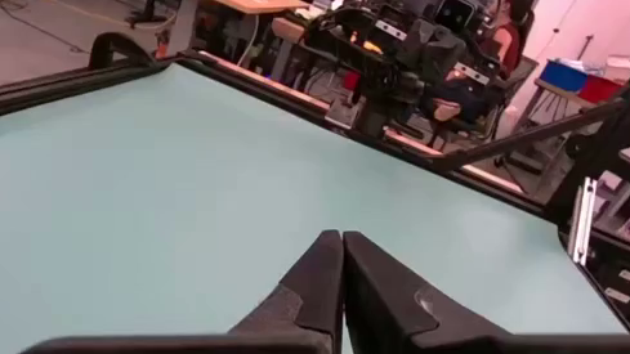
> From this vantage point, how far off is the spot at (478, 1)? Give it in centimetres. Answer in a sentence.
It's roughly 57.8 cm from the lens.
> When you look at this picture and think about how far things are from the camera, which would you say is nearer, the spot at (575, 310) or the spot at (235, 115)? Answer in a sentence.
The spot at (575, 310) is in front.
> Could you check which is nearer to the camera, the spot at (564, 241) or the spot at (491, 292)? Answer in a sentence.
The nearer one is the spot at (491, 292).
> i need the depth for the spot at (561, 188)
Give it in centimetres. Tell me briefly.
77.5 cm.
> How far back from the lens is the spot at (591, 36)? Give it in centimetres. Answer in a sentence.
It's about 340.4 cm away.
